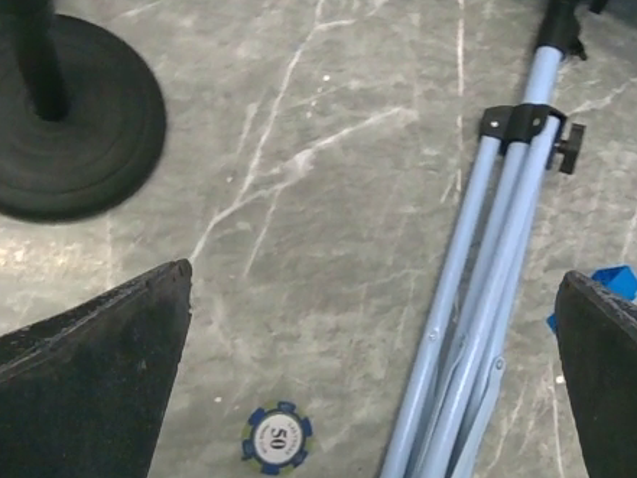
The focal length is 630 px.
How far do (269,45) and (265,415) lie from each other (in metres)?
0.226

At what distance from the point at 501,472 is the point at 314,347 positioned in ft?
0.500

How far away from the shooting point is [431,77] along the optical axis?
434 mm

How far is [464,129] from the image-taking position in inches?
17.13

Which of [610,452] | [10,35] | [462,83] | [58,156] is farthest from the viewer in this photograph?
[462,83]

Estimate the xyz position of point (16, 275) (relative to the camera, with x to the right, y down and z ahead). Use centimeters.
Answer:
(-15.3, 1.8, 34.2)

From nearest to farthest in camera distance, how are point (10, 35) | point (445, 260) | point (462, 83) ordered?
1. point (10, 35)
2. point (445, 260)
3. point (462, 83)

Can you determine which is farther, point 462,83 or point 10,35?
point 462,83

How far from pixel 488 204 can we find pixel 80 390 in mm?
362

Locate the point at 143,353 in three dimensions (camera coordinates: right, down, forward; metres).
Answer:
(-0.033, 0.022, 0.127)

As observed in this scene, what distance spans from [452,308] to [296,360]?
10.8cm

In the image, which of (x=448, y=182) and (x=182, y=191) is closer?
(x=182, y=191)

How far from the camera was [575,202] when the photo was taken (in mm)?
455

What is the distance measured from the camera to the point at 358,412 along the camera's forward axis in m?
0.383

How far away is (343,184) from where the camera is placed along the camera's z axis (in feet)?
1.319

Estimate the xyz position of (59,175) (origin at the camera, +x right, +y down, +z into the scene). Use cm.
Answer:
(-13.1, -3.3, 33.7)

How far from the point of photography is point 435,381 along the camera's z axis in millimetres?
388

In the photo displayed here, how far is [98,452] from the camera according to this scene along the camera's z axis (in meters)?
0.111

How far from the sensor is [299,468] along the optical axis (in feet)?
1.206

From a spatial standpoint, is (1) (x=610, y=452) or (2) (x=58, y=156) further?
(2) (x=58, y=156)

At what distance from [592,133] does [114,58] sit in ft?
1.149

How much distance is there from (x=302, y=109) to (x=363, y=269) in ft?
0.360

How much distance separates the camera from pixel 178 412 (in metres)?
0.354
